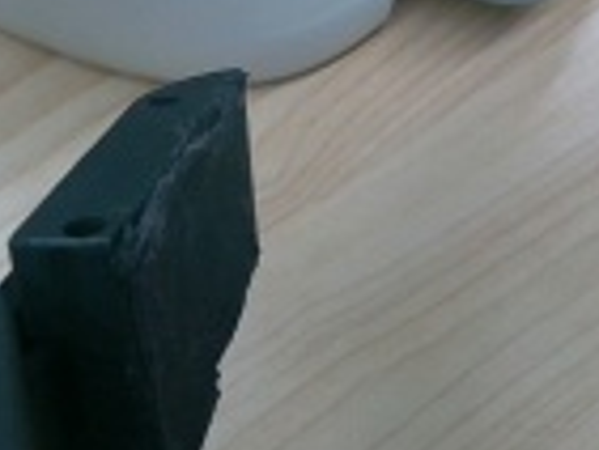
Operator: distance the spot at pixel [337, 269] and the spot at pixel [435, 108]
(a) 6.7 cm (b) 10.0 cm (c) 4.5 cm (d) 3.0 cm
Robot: (c)
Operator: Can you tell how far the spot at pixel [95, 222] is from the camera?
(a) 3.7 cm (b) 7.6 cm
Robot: (b)
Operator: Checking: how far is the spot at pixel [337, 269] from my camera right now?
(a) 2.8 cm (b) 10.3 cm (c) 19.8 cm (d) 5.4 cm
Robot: (c)
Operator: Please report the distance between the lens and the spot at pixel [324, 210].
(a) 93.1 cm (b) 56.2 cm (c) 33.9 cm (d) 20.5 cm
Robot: (d)
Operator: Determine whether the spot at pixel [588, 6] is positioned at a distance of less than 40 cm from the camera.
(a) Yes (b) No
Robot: (a)
